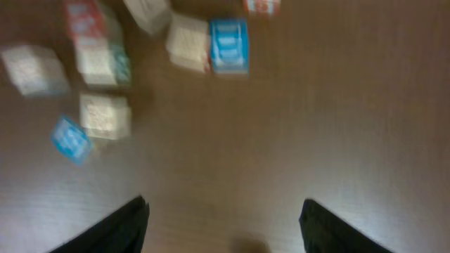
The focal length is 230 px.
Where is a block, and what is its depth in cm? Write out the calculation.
Position in the image: (230, 53)
Edges: (211, 46), (248, 46)
Size in the image = 248 - 211 = 37 px
Real size: about 3.1 cm
Distance = focal length * real size / size in the image = 230 * 3.1 / 37 = 19.3 cm
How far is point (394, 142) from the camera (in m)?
0.216
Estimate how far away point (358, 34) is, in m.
0.205
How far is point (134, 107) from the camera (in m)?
0.236
